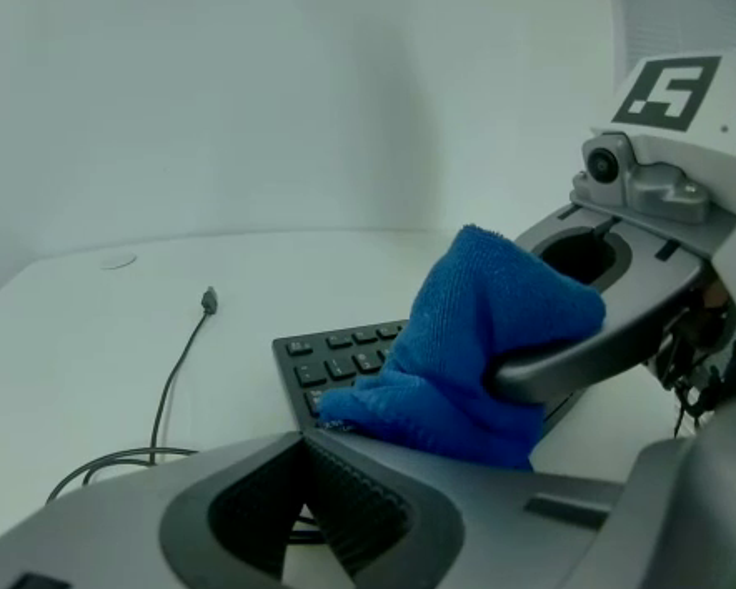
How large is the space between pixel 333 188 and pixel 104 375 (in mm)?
463

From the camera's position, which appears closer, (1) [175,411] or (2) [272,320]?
(1) [175,411]

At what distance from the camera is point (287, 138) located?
382 mm

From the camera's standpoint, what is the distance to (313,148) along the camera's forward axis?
41.5 centimetres

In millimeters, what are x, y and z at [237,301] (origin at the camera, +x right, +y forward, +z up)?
(-130, 228, -7)

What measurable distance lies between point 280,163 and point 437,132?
37.2cm

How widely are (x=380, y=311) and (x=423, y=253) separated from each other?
0.780 feet

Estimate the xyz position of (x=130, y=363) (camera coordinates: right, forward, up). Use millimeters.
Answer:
(-173, 129, -52)

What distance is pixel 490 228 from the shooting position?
2.587ft

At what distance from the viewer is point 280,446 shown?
8.0 centimetres

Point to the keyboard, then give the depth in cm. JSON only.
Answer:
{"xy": [343, 358], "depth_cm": 15.9}

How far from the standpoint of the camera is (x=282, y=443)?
0.083 m

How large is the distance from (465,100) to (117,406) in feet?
2.659

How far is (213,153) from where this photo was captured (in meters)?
0.327

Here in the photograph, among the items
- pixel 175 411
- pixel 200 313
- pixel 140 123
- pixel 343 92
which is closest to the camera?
pixel 175 411

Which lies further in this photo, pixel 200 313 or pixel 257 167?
pixel 257 167

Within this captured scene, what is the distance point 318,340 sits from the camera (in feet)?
0.558

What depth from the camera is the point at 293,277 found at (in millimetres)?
297

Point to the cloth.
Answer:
(478,348)
